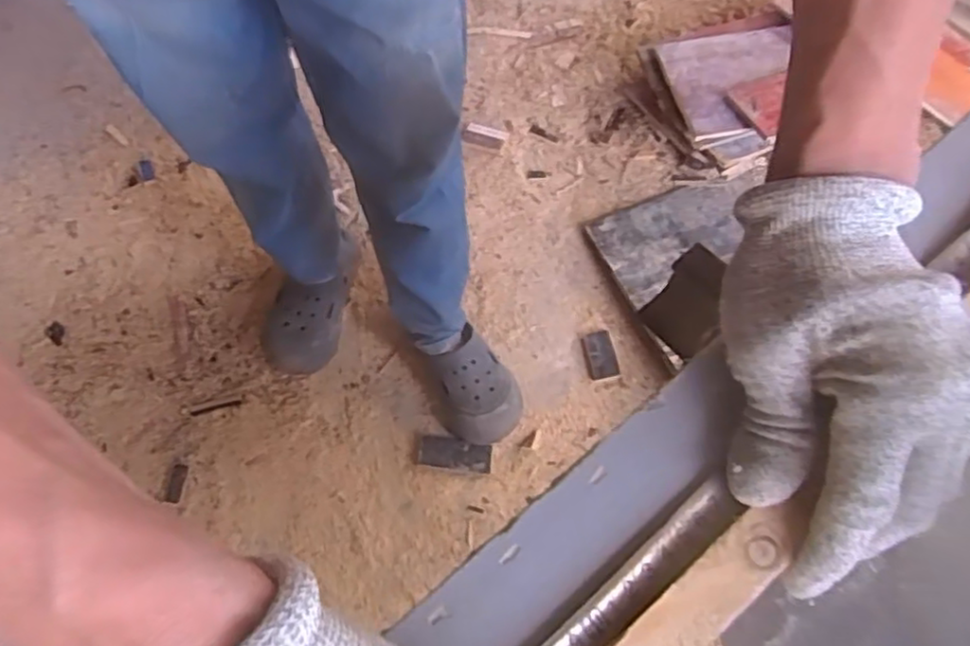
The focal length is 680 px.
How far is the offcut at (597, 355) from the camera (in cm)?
116.0
